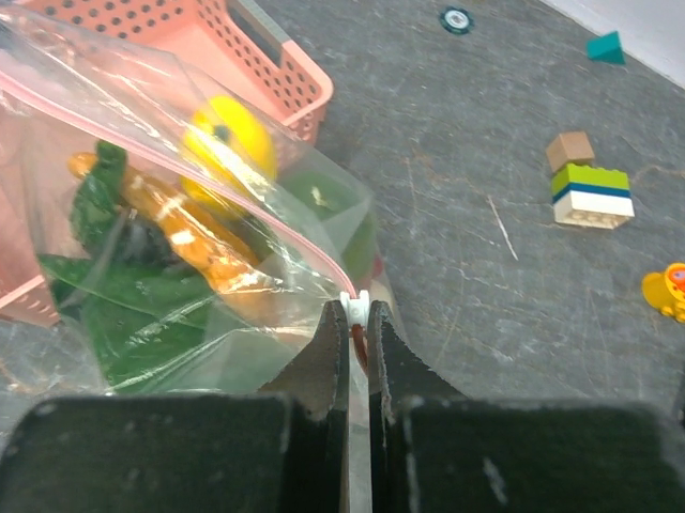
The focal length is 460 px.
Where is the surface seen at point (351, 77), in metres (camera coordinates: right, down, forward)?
(0.010, -0.186, 0.480)

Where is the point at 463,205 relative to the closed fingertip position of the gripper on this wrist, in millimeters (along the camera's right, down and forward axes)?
(111, -66, 292)

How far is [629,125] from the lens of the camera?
50.4 centimetres

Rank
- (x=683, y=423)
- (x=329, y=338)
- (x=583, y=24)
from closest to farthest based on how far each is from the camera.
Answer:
(x=329, y=338) → (x=683, y=423) → (x=583, y=24)

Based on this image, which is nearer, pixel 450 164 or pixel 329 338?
pixel 329 338

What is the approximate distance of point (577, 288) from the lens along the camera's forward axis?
1.394ft

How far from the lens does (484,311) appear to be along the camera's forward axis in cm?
40.6

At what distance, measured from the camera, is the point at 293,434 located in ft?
0.125

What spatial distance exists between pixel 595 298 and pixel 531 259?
0.071 metres

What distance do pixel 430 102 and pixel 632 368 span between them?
323 mm

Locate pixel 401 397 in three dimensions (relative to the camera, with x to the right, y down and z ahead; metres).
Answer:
(0.010, 0.023, 0.076)

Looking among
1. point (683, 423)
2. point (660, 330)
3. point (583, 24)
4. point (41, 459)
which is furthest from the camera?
point (583, 24)

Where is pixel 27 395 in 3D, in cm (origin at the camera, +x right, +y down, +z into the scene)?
(-22.8, 10.1, 34.5)

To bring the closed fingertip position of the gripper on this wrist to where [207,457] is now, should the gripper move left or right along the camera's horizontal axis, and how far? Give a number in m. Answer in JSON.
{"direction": "left", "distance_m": 0.016}

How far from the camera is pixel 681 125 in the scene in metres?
0.514

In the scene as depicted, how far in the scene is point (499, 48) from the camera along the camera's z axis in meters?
0.520

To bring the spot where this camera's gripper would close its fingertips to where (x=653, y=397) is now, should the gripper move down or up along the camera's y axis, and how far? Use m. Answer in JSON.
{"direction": "down", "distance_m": 0.109}

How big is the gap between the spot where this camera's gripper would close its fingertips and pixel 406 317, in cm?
25.4

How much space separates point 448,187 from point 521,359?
6.86 inches

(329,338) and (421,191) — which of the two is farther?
(421,191)

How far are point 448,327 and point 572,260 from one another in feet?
0.481

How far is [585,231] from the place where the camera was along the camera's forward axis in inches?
17.64

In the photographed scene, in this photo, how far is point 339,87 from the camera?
1.554 feet

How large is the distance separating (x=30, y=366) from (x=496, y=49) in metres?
0.543

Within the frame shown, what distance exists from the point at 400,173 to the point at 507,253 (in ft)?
0.418

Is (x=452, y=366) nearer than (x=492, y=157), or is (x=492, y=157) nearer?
(x=452, y=366)

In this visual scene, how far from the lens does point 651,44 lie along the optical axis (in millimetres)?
543
